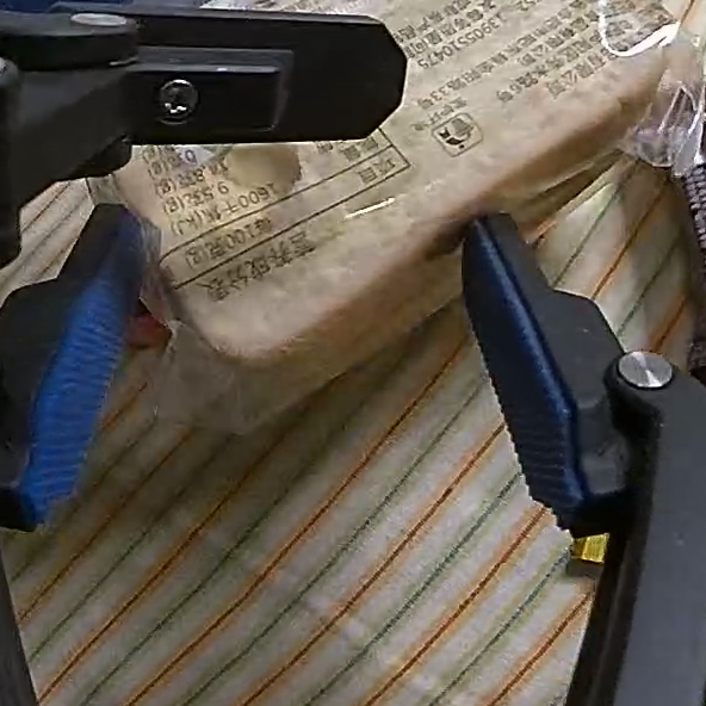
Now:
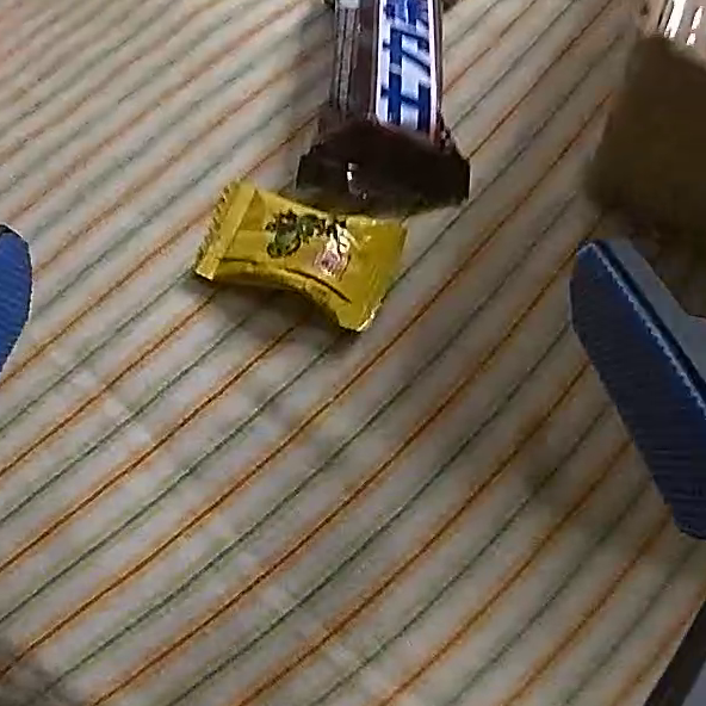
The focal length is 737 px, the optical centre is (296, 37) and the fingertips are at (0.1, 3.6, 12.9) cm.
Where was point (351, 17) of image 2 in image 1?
[703, 184]
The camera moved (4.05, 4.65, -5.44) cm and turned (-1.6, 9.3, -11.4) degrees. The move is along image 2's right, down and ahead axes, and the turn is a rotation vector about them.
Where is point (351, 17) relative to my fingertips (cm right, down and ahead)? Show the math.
Match in image 1: (703, 184)
Lens distortion: too large to triangulate
Depth by eye ≈ 20.5 cm
Right of the camera = (x − centre x) × depth ÷ focal length = (351 − 296) × 20.5 ÷ 737 = 1.5 cm
Down from the camera = (y − centre y) × depth ÷ focal length = (17 − 37) × 20.5 ÷ 737 = -0.6 cm
Offset = (right, down, depth) − fingertips = (1.5, -0.6, 20.5) − (0.1, 3.6, 12.9) = (1.4, -4.2, 7.6) cm
Would closing now pinch that exact spot? no
